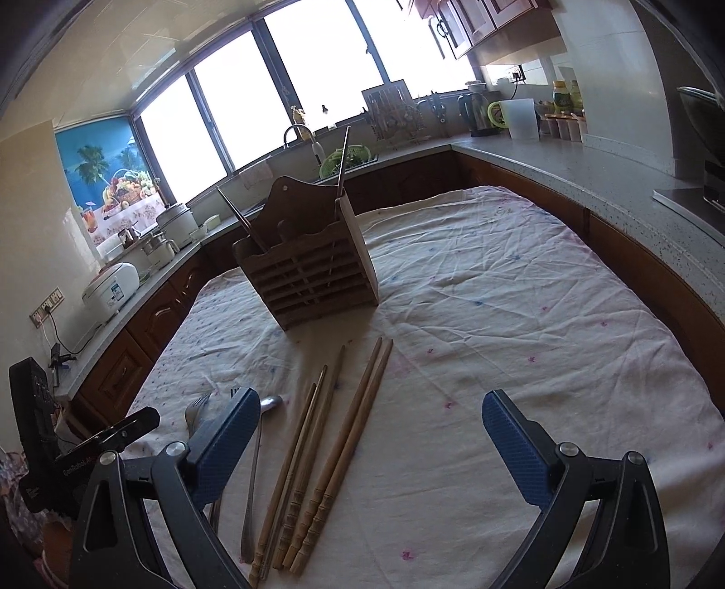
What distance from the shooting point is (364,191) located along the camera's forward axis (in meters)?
1.200

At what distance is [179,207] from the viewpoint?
1490mm

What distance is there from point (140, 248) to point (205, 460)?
2022 mm

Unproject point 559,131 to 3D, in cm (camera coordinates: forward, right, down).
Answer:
(64.3, 66.1, -62.1)

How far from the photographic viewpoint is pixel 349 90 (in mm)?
1431

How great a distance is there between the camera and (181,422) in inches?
11.31

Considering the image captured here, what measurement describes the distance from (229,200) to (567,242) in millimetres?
2045

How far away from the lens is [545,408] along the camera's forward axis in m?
0.166

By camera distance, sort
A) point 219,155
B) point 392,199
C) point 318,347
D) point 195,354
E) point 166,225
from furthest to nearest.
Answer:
point 219,155 → point 166,225 → point 392,199 → point 195,354 → point 318,347

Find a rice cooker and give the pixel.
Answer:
(110, 288)

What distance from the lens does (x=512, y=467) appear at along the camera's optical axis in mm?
76

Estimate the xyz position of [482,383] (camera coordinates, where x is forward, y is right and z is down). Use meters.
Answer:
(0.208, 0.092, 0.059)

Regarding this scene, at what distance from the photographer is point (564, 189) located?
35.7 cm

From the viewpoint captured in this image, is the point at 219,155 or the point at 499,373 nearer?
the point at 499,373

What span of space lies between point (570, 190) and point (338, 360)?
44.7cm

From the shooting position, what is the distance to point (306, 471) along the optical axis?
19.5 centimetres

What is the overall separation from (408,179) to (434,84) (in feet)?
3.188

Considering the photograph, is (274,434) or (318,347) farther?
(318,347)
